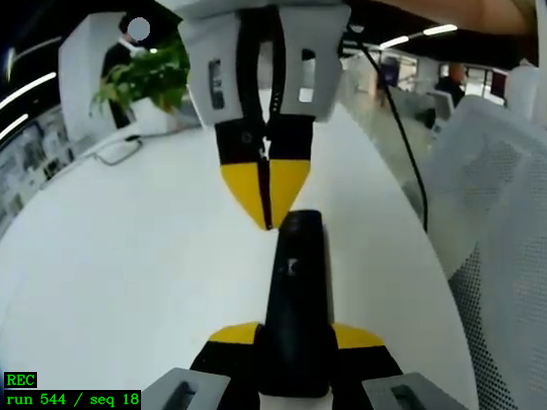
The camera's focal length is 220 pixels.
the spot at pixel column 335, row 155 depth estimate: 326 mm.
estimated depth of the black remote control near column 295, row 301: 121 mm.
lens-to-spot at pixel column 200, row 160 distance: 353 mm.
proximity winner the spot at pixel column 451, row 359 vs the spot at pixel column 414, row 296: The spot at pixel column 451, row 359.
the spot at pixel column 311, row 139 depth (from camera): 100 mm.
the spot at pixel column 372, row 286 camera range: 137 mm.
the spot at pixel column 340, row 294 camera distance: 135 mm.
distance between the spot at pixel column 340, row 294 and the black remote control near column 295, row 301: 36 mm.
